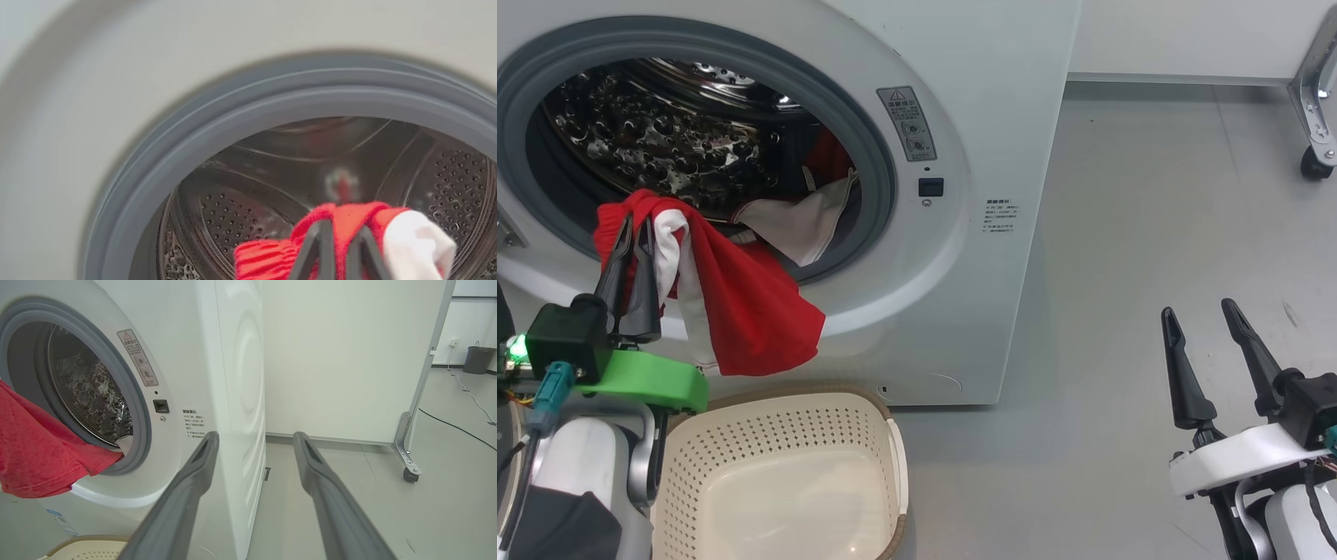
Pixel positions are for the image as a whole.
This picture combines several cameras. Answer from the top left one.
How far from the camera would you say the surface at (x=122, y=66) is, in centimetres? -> About 21.4 cm.
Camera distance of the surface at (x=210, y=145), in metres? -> Roughly 0.213 m.
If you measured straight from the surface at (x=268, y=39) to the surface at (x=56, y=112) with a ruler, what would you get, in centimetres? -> About 11.3 cm.
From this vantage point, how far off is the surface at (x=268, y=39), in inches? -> 7.7 in from the camera.
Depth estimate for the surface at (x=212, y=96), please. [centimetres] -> Maybe 20.7 cm.
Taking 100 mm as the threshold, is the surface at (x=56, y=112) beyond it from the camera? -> Yes.
